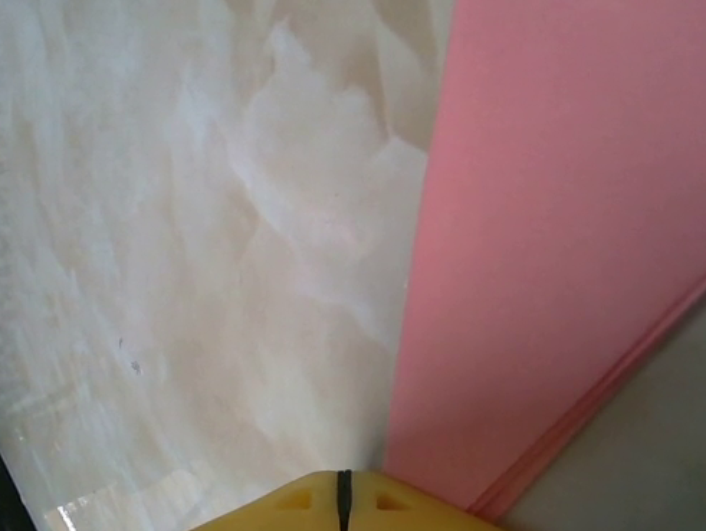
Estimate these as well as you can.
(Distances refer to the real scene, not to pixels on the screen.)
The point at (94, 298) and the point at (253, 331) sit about eighty-two millimetres from each other.
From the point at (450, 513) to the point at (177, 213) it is eighty-four millimetres.
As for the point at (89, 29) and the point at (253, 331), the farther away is the point at (89, 29).
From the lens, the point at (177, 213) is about one hundred twenty-four millimetres away.
